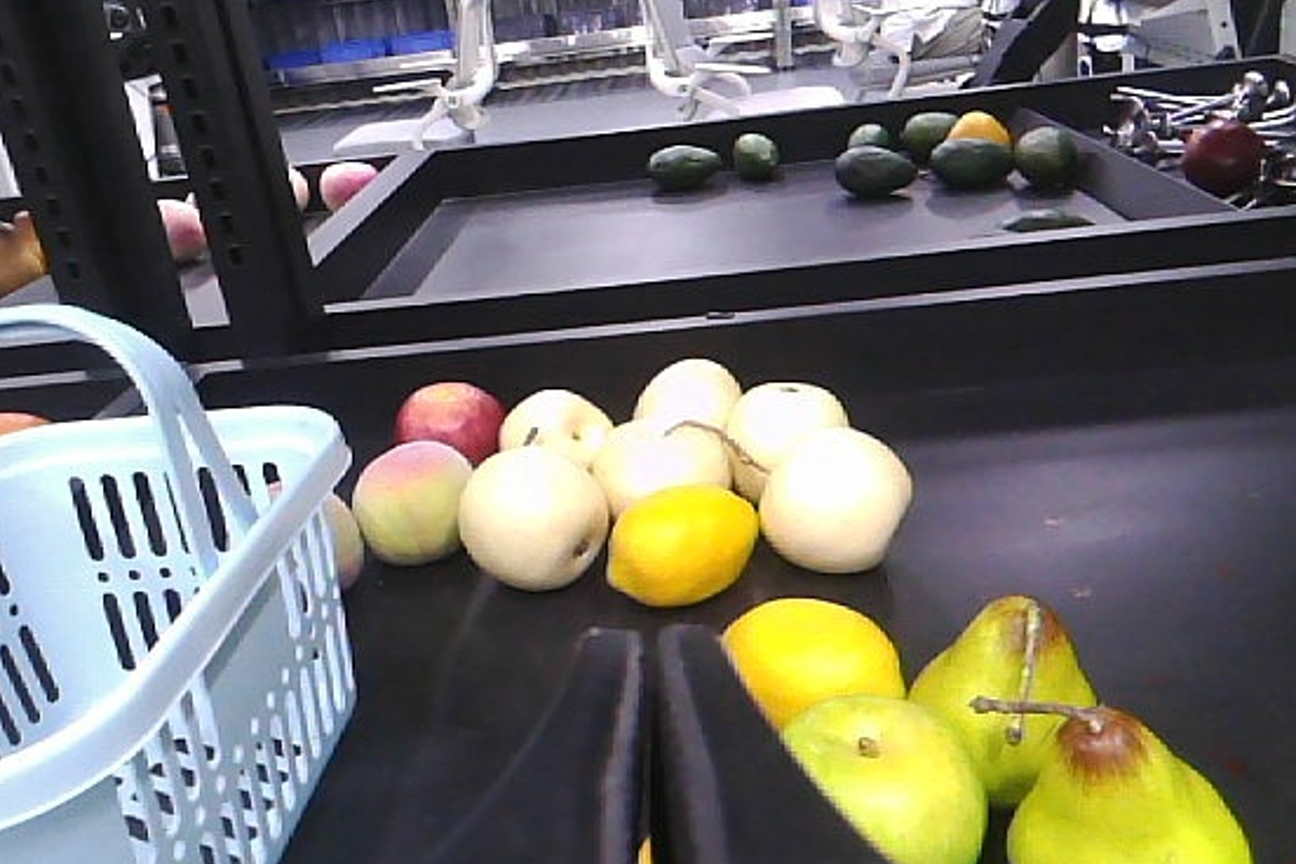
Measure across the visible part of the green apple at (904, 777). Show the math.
Real span ~ 7.4 cm
Opposite edges: (827, 700), (978, 851)
Span in the image = sqrt((978 - 827)**2 + (851 - 700)**2) = 214 px
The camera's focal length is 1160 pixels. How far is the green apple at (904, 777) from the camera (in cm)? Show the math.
Depth = focal length * real span / span in the image = 1160 * 7.4 / 214 = 40.1 cm
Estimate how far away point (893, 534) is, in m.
0.629
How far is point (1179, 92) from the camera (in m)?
1.539
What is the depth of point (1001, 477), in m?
0.727
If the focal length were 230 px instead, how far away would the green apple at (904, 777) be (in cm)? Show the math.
Depth = focal length * real span / span in the image = 230 * 7.4 / 214 = 8.0 cm
